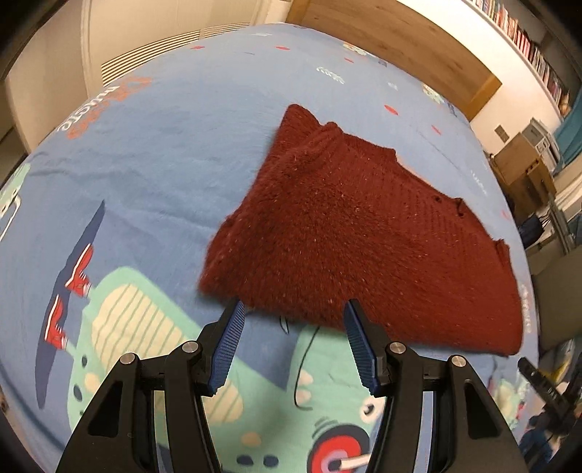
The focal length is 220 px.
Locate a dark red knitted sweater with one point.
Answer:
[357,233]

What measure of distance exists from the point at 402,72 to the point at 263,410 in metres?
1.785

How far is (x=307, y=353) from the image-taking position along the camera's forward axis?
167 millimetres

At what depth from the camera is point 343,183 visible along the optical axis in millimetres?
243

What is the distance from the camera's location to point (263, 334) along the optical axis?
167 mm

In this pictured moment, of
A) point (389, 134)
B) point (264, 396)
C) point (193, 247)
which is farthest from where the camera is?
point (389, 134)

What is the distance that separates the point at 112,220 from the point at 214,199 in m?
0.117

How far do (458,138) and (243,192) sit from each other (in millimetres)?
982

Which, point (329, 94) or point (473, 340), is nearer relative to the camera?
point (473, 340)

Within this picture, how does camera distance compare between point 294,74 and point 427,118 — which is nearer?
point 294,74

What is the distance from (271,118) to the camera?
1.026 ft

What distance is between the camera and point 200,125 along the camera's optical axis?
27.6 centimetres

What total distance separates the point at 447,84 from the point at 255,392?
204.6cm

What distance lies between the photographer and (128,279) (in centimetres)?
15.7

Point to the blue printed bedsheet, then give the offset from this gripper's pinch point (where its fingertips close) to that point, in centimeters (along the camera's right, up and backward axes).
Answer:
(152, 174), offset (-16.1, 11.5, -8.2)

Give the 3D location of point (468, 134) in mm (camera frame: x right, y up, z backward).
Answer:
(1005, 629, -864)

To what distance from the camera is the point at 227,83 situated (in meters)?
0.337

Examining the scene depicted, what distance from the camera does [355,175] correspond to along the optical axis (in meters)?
0.259

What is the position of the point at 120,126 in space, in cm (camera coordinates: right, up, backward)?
(-27.5, 18.7, -23.9)
